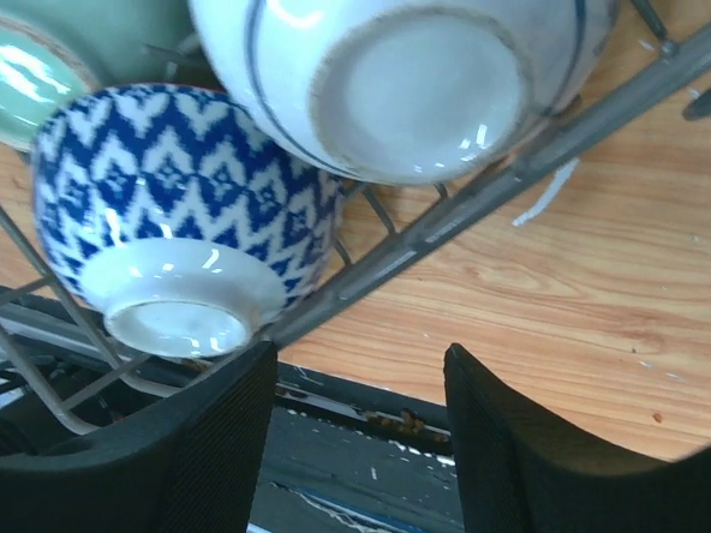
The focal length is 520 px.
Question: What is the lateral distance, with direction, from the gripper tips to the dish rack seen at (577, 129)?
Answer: right by 4.4 centimetres

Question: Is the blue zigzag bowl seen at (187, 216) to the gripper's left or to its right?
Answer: left

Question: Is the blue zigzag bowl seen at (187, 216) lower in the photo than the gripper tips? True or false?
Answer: false

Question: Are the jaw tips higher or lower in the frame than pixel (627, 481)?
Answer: higher

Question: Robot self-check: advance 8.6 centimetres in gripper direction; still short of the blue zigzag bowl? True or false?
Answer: false

